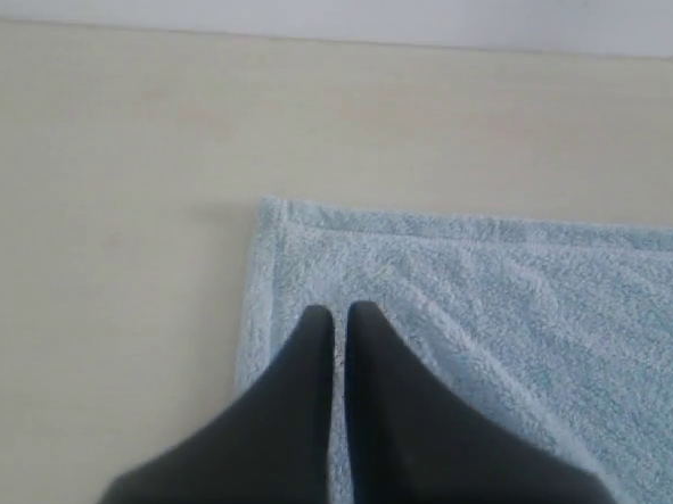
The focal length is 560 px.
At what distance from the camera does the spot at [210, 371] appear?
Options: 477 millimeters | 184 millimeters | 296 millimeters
296 millimeters

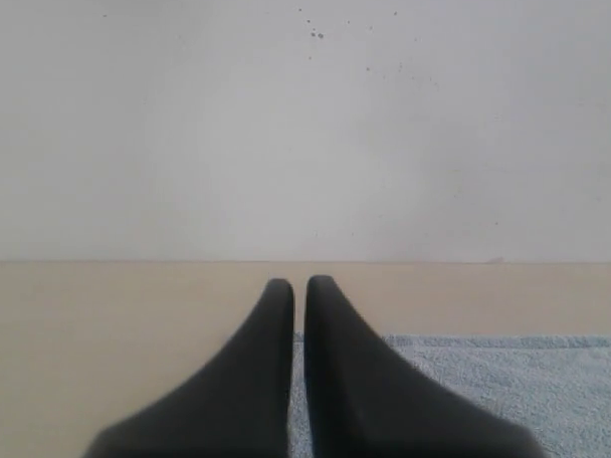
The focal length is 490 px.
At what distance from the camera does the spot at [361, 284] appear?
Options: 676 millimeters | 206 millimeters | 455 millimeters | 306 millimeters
676 millimeters

